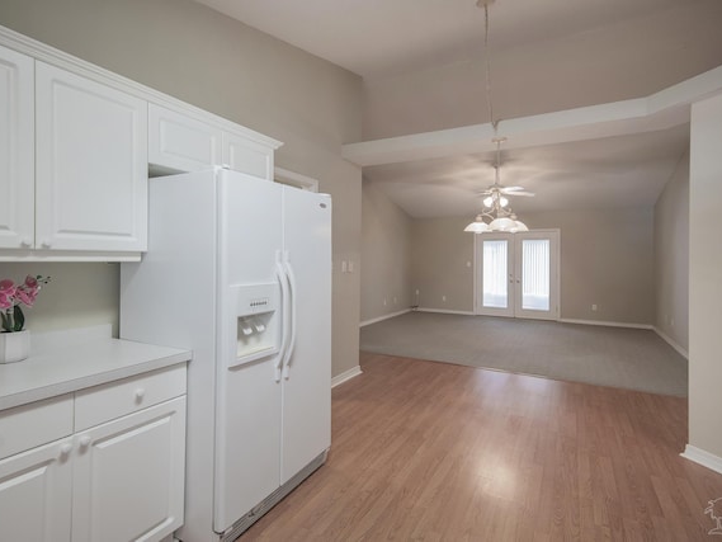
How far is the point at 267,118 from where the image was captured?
9.87ft

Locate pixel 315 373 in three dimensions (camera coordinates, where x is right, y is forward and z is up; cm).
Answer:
(-28, 218, -63)

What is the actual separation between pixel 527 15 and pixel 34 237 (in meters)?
3.48

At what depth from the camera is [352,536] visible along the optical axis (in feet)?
5.66

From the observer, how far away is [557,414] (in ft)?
10.0

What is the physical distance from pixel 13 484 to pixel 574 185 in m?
7.43

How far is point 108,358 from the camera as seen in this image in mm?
1567

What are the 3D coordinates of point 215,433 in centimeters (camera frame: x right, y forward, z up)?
(-66, 162, -74)

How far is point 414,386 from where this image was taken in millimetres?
3786

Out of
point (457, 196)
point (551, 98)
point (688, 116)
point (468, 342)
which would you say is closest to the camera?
point (688, 116)

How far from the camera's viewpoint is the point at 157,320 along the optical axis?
1786 mm

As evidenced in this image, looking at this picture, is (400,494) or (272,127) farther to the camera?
(272,127)

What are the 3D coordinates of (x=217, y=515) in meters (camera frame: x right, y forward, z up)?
(-0.64, 1.61, -1.10)

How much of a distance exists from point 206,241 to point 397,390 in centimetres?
270

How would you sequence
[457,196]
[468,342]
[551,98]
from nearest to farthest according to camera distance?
1. [551,98]
2. [468,342]
3. [457,196]

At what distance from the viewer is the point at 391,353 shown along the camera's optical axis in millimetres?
5101

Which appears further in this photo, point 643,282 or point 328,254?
point 643,282

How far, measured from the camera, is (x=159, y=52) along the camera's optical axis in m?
2.22

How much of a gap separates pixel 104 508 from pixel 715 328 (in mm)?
3447

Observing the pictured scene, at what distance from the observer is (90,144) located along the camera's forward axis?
5.14ft

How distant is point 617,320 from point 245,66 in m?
7.89

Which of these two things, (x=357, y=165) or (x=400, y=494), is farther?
(x=357, y=165)

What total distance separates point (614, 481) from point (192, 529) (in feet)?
7.79
